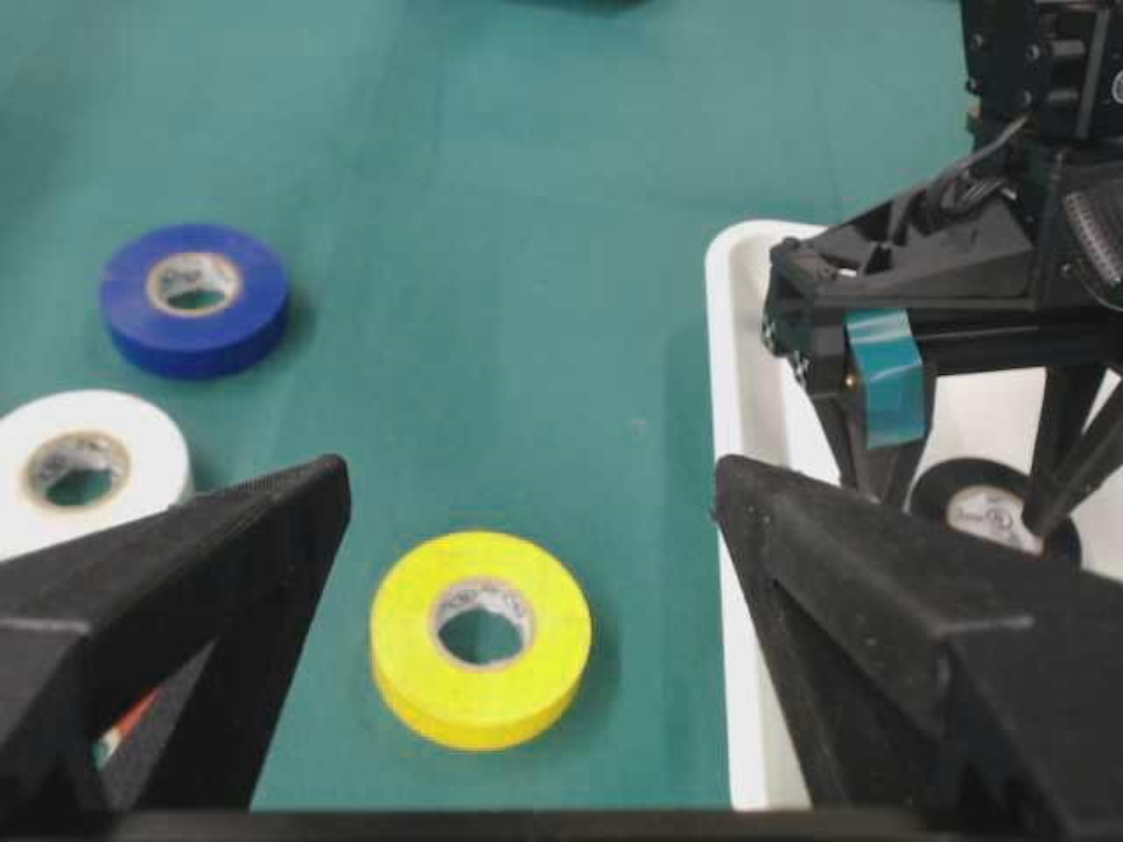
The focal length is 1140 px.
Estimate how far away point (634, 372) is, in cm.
48.1
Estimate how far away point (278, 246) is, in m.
0.50
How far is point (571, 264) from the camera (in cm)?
51.8
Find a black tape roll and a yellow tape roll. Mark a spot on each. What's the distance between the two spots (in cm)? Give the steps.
Black tape roll: at (972, 495), depth ≈ 43.6 cm
Yellow tape roll: at (493, 706), depth ≈ 35.9 cm
Difference in the image plane ≈ 19.0 cm
Depth difference = 43.6 − 35.9 = 7.7 cm
Distance = √(difference in the image plane² + depth difference²) = √(19.0² + 7.7²) = 20.5 cm
